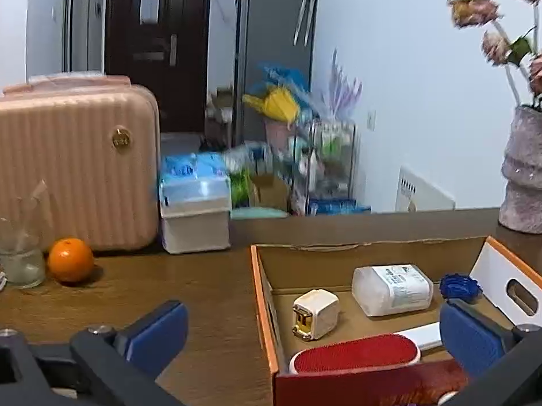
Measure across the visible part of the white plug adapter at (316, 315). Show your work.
True size ≈ 5.1 cm
Opposite edges: (293, 315), (339, 316)
Size in the image = √((339 - 293)² + (316 - 315)²) = 46 px
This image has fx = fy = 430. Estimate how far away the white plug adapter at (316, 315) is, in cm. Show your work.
Depth = focal length × true size / size in the image = 430 × 5.1 / 46 = 47.7 cm
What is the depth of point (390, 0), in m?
1.794
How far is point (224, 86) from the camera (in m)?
4.650
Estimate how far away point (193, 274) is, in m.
0.561
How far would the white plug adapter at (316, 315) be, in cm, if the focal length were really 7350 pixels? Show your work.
Depth = focal length × true size / size in the image = 7350 × 5.1 / 46 = 814.9 cm
